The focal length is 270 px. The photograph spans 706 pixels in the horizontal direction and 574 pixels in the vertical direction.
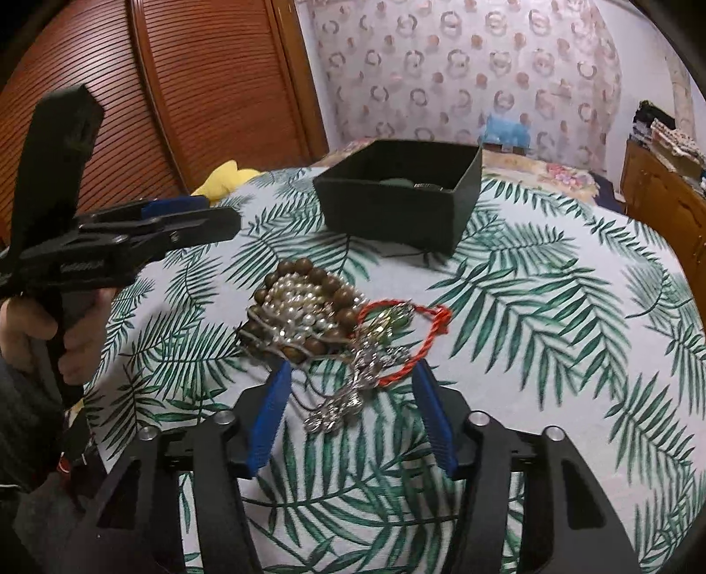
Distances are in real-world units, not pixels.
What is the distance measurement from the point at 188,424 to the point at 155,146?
0.993 metres

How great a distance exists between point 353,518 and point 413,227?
198mm

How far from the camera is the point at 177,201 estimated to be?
6.93 inches

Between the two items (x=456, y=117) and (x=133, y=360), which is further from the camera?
(x=456, y=117)

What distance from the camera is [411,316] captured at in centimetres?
17.3

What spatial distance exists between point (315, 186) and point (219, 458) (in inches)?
8.79

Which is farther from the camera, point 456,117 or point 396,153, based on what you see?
point 456,117

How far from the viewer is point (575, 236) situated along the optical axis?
19.1cm

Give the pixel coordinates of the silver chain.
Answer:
[353, 392]

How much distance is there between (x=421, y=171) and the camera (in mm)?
280

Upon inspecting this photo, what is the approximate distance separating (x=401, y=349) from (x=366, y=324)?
31mm

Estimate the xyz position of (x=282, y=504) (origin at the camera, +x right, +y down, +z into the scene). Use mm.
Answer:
(-36, 106, 107)

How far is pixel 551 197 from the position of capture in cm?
24.1

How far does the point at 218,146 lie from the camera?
0.859m

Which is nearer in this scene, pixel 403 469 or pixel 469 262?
pixel 403 469

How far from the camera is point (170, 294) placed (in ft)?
0.836

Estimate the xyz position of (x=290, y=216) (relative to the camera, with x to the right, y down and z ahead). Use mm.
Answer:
(-73, -97, 308)

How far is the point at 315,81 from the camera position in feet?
5.844
